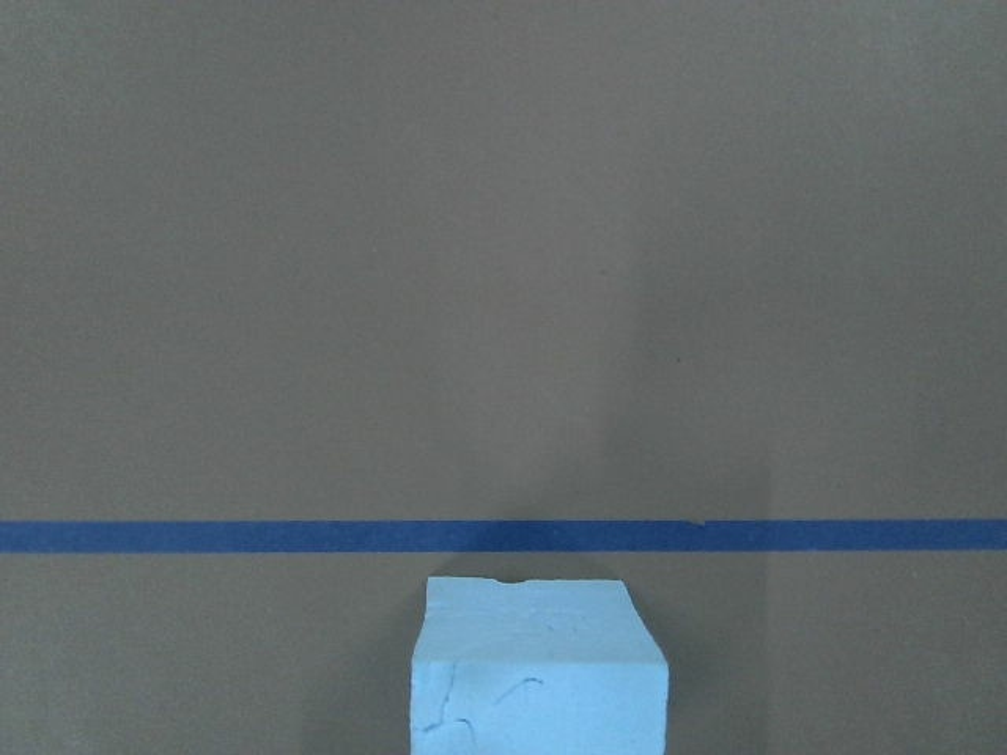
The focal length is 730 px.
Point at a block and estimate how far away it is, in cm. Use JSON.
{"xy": [540, 667], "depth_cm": 16.9}
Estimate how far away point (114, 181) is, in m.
0.22
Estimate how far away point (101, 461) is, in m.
0.22
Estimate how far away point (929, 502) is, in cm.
22.9
